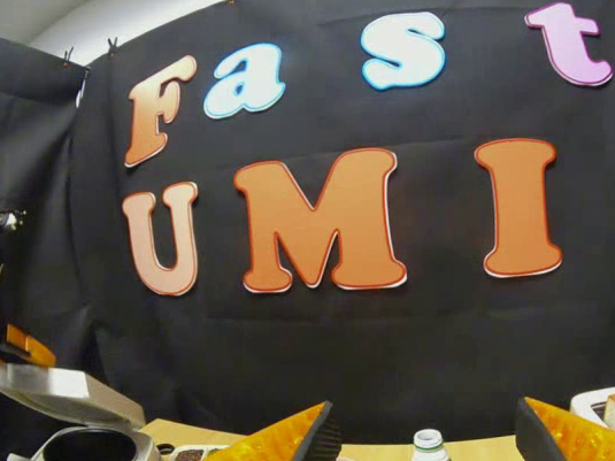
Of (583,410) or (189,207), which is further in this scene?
(189,207)

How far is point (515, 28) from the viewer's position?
621 mm

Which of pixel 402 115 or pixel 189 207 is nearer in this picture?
pixel 402 115

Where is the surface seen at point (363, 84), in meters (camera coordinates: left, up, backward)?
(-0.102, 0.357, -0.732)

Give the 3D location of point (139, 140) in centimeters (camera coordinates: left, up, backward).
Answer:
(49.5, 28.0, -94.2)

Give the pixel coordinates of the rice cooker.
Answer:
(72, 447)

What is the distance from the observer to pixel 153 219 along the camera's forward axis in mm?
910

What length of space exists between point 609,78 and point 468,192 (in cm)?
46.8

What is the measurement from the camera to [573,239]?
0.568 meters

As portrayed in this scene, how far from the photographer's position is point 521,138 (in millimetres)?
612

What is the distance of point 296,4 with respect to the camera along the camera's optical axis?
819mm

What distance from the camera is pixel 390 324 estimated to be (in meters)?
0.692

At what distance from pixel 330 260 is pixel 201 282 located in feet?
1.082

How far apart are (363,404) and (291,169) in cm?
59.1

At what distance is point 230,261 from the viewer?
32.34 inches

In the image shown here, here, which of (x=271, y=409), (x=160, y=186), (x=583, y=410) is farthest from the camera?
(x=160, y=186)

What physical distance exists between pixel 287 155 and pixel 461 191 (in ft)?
1.223

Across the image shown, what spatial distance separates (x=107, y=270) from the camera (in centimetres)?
88.6
